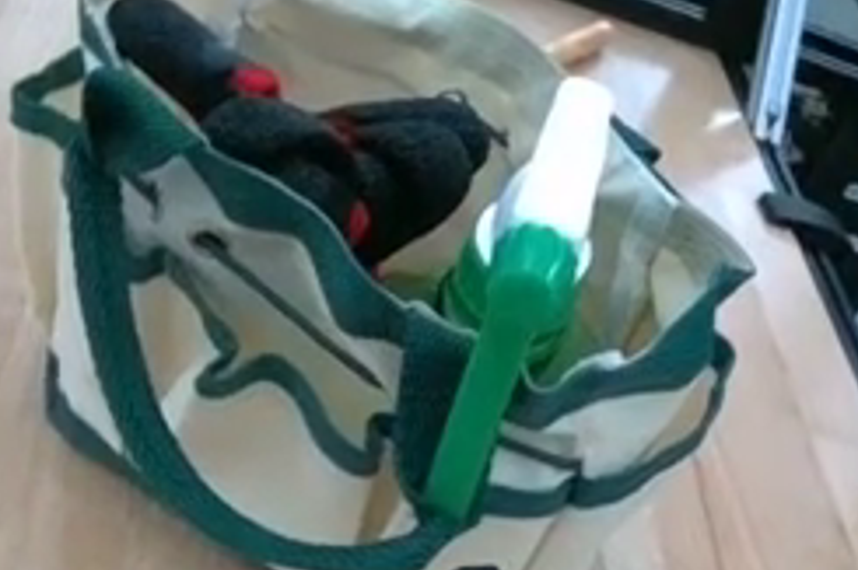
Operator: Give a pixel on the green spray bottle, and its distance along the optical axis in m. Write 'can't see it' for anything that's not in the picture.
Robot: (495, 319), 0.213 metres
